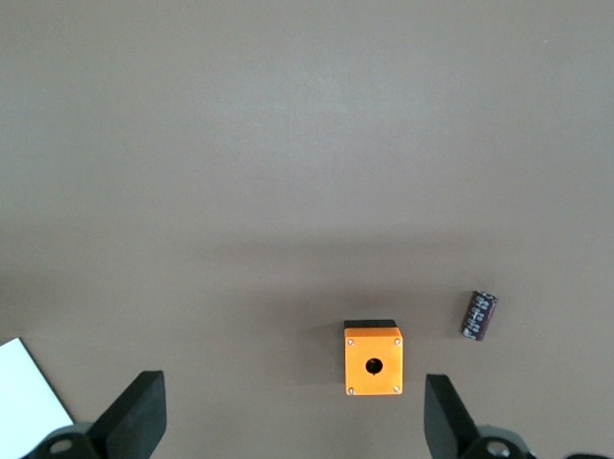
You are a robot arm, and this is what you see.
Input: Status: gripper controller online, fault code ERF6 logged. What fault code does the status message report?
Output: The status message reports fault code ERF6.
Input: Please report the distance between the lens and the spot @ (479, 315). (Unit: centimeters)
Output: approx. 57.5 centimeters
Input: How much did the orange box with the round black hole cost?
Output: The photo can't show what the orange box cost.
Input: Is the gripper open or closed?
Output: Open
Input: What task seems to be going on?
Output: Possibly picking up small objects from a flat surface
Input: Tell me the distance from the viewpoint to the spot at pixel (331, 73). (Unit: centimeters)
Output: approx. 56.3 centimeters
